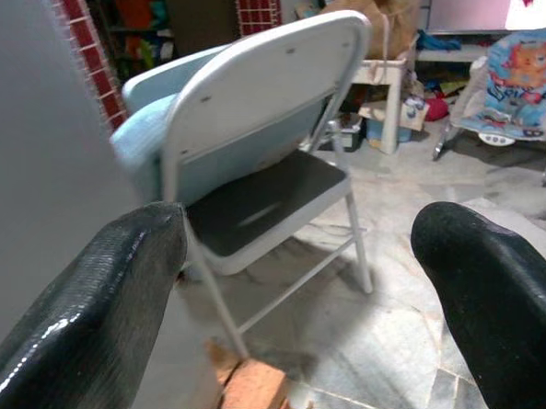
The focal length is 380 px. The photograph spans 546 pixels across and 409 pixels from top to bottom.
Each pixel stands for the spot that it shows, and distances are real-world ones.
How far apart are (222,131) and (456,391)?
792 millimetres

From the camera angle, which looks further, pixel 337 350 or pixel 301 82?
pixel 337 350

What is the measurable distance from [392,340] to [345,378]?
164 mm

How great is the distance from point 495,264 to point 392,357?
38.49 inches

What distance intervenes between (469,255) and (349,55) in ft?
2.307

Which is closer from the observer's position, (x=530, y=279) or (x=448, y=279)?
(x=530, y=279)

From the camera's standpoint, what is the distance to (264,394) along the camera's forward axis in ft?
2.390

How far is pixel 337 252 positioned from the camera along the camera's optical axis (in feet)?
3.288

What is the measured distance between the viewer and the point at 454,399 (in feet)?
2.771

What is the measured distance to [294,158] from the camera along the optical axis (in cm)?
93.6

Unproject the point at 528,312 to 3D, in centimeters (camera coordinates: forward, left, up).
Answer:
(6.3, -4.3, -1.9)

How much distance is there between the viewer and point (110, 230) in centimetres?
7.3

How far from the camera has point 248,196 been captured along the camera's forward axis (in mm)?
840

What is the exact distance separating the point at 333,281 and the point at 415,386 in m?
0.366

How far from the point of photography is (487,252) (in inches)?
2.92

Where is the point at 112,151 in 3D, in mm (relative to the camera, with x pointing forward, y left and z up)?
(399, 171, 57)

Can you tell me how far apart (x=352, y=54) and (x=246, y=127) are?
26.5 cm

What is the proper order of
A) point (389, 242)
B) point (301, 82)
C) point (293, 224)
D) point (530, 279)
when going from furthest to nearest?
1. point (389, 242)
2. point (293, 224)
3. point (301, 82)
4. point (530, 279)

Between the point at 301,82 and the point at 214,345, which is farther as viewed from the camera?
the point at 214,345

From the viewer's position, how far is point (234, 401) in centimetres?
72.7

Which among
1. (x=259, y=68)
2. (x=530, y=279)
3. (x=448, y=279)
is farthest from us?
(x=259, y=68)

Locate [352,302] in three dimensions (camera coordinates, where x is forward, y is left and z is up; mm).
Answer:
(1078, -228, -286)

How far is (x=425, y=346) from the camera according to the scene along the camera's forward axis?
948 mm
